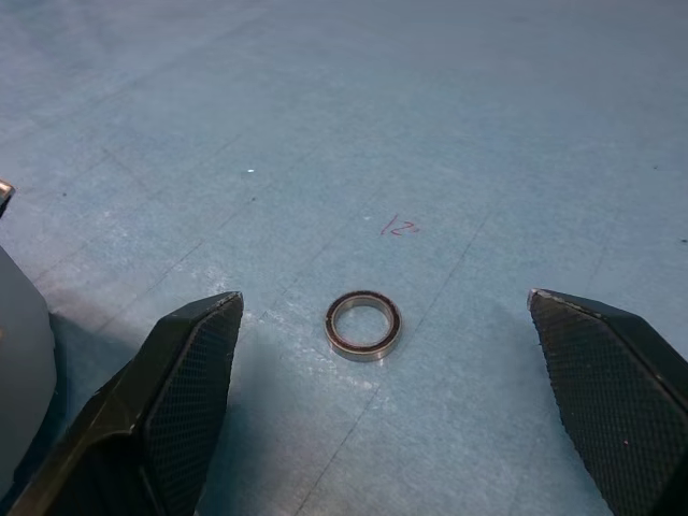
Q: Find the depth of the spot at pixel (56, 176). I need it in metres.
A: approx. 0.169 metres
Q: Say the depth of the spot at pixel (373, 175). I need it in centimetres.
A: approx. 16.3 centimetres
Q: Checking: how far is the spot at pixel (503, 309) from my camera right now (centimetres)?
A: approx. 11.9 centimetres
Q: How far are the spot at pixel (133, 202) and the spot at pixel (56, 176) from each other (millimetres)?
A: approx. 41 millimetres
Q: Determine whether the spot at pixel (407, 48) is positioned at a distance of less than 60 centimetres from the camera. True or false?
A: true
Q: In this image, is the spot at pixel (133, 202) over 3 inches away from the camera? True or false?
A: true
